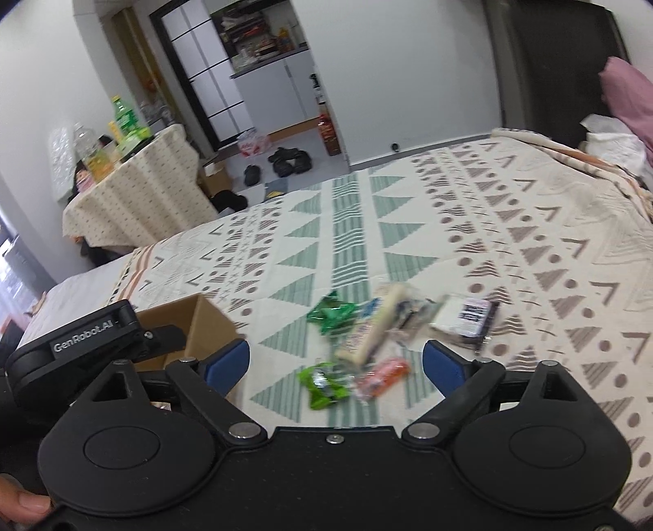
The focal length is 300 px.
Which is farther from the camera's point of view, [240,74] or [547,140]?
[240,74]

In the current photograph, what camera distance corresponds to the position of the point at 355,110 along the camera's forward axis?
1.425 metres

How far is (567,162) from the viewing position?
415 mm

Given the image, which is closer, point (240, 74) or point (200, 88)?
point (240, 74)

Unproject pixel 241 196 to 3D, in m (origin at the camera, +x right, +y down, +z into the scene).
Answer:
(-0.580, -0.446, 1.796)

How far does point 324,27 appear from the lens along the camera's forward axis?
1103 mm

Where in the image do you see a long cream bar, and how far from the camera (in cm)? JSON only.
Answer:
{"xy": [378, 331], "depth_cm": 31.8}

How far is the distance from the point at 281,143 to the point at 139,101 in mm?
1707

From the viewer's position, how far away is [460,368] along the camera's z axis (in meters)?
0.093

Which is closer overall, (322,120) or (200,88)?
(322,120)

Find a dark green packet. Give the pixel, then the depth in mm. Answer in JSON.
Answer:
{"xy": [331, 313], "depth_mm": 356}

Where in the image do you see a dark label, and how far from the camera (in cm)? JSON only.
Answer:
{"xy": [469, 317], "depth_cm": 28.9}

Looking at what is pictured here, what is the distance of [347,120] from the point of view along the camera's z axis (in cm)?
146.7

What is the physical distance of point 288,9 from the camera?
2.109 meters

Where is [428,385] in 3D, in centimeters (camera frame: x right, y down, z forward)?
(9.3, 11.7, 27.8)

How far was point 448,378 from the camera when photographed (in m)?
0.101

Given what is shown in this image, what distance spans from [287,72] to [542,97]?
234.2cm

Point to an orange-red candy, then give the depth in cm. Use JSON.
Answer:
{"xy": [384, 378], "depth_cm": 28.2}

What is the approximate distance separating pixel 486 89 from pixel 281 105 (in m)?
1.804

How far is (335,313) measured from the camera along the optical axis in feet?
1.170

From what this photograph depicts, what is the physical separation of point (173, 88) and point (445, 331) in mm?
3581

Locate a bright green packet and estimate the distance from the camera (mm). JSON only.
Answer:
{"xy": [325, 384], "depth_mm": 291}
